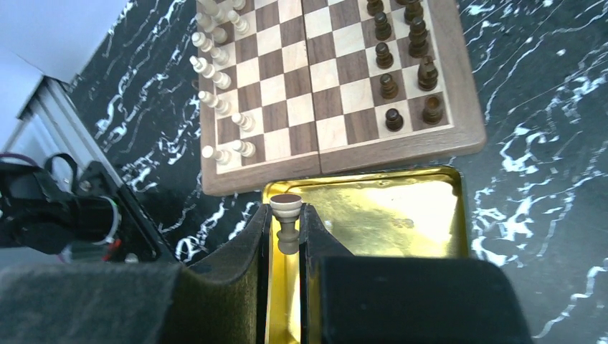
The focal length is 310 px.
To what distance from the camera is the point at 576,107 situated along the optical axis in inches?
9.89

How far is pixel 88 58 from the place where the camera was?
527 mm

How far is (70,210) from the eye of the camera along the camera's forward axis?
349mm

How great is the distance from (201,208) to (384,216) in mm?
220

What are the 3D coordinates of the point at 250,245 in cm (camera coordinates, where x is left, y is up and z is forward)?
(1.6, -2.1, 9.2)

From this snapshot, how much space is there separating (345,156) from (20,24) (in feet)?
1.833

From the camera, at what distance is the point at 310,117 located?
31.3cm

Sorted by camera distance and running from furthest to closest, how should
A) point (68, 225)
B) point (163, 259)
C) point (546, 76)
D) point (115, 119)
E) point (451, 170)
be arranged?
point (115, 119) → point (163, 259) → point (68, 225) → point (546, 76) → point (451, 170)

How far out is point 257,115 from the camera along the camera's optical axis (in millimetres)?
338

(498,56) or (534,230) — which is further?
(498,56)

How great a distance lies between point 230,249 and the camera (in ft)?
0.292

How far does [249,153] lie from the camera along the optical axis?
0.327 metres

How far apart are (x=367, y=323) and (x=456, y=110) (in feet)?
0.894

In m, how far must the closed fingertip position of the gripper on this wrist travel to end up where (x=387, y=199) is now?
0.167

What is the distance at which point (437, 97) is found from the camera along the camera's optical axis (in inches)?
9.45

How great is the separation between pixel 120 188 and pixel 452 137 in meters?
0.430

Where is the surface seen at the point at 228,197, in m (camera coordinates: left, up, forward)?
(0.090, -0.026, 0.367)

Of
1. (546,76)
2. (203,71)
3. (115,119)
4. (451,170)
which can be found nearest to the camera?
(451,170)

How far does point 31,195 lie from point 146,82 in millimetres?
213

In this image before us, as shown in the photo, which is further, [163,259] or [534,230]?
[163,259]

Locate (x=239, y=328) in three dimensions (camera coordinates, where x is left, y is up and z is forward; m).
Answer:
(0.012, -0.029, 0.058)

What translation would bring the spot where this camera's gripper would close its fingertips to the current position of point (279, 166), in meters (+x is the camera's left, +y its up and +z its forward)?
(0.018, 0.026, 0.168)

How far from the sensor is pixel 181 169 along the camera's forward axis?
0.401m

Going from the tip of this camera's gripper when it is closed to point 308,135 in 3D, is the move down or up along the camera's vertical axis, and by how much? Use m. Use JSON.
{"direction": "up", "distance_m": 0.057}

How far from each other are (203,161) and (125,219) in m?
0.160

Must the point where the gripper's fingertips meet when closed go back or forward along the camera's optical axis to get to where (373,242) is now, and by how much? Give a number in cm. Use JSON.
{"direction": "forward", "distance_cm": 14.3}

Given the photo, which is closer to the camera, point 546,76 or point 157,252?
point 546,76
